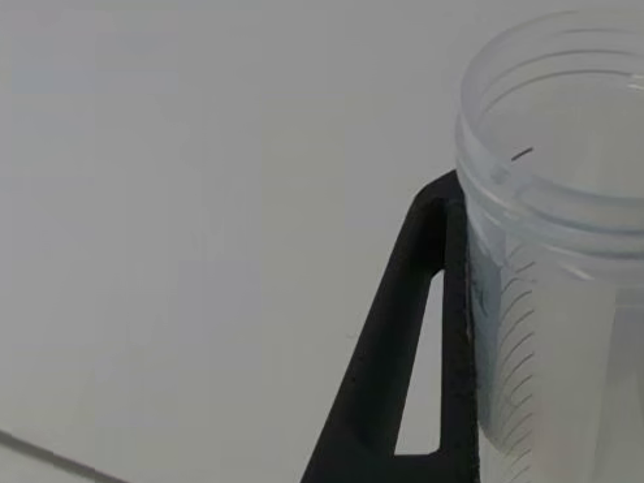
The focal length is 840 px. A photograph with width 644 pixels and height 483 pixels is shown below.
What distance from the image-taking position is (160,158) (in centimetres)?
31.5

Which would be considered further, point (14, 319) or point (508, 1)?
point (14, 319)

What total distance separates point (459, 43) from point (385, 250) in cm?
8.0

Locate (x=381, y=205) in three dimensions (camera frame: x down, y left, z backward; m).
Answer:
(-0.013, -0.023, -0.307)

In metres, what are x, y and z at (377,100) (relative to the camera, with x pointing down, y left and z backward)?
(-0.051, -0.021, -0.307)

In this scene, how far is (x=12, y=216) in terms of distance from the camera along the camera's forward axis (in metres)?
0.322

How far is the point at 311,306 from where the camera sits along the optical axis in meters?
0.313

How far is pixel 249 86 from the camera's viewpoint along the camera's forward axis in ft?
1.021

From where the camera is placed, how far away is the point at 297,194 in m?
0.310

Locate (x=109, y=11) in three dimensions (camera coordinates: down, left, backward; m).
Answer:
(-0.081, 0.071, -0.312)

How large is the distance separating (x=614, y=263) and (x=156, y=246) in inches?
9.61

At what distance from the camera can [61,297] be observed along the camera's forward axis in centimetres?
32.4

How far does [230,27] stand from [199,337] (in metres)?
0.111

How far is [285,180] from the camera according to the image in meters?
0.310

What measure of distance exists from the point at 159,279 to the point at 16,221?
54mm

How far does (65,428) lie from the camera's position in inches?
12.68

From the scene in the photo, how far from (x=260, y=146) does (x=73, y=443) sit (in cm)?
12.4

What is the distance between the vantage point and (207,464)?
322 millimetres

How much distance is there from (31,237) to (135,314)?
1.81 inches
